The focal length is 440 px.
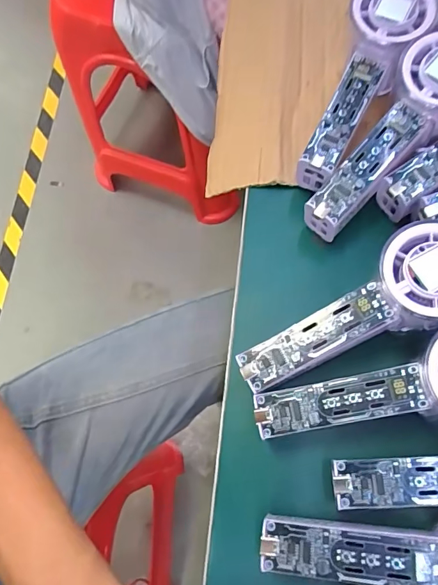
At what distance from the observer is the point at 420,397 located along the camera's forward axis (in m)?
0.220

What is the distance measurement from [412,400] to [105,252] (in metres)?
1.068

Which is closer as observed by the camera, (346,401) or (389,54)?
(346,401)

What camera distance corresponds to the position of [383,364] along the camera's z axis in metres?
0.232

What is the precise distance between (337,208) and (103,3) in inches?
28.26

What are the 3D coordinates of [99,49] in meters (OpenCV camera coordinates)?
(-0.219, -0.444, 0.848)

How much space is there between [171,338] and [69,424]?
0.136 meters

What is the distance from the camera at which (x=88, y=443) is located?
1.470 ft

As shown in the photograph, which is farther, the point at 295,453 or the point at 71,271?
the point at 71,271

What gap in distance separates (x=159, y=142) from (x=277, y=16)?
1.104m

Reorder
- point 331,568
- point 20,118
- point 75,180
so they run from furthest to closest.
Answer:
point 20,118 → point 75,180 → point 331,568

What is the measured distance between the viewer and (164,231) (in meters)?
1.201

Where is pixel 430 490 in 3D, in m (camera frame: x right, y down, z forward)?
(0.109, 0.102, 0.211)

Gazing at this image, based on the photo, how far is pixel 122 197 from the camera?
1.270m

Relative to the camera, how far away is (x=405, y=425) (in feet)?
0.805

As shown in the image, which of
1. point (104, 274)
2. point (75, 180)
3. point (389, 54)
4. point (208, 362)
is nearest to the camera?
point (389, 54)

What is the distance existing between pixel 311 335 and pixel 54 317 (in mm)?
986

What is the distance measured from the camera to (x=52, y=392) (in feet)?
1.464

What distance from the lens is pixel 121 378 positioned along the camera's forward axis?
459 millimetres

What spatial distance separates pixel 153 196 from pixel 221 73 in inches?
34.69

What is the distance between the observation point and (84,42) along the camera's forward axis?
0.846 meters

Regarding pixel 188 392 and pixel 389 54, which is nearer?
pixel 389 54

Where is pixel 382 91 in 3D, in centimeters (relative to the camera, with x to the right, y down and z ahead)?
(12.4, -15.1, 33.4)
